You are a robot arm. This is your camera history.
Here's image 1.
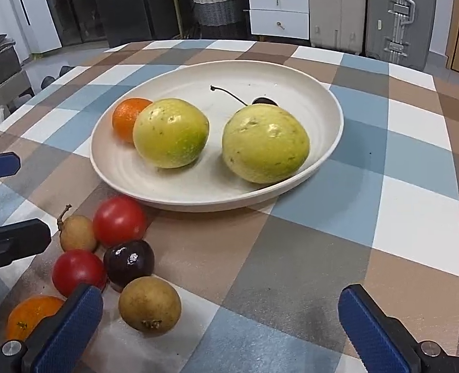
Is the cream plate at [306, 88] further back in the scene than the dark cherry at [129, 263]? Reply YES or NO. YES
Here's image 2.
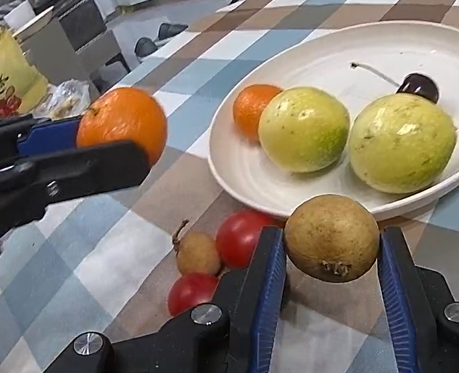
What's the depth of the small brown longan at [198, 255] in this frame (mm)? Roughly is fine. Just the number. 202
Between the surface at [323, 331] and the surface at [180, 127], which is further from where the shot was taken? surface at [180, 127]
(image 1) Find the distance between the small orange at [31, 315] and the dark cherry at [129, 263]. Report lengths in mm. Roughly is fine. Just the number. 58
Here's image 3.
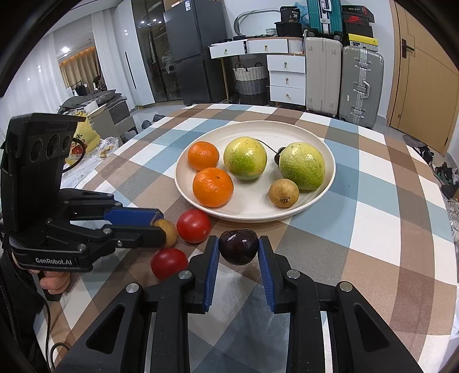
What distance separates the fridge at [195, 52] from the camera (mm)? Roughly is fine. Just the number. 1402
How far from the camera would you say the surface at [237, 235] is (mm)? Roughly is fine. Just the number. 117
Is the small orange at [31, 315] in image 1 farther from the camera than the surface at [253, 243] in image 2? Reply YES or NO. NO
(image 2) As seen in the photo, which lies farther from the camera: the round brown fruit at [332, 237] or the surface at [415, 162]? surface at [415, 162]
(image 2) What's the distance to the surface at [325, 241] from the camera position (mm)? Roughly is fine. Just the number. 111
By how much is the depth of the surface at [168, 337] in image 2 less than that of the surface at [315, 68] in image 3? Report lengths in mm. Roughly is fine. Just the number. 947
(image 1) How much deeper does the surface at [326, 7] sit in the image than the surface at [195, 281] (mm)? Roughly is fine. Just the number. 1095
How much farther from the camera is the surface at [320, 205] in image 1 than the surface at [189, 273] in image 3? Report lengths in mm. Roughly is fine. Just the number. 99
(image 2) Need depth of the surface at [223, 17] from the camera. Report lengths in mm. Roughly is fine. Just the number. 537
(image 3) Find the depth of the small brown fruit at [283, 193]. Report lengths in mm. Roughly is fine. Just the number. 160
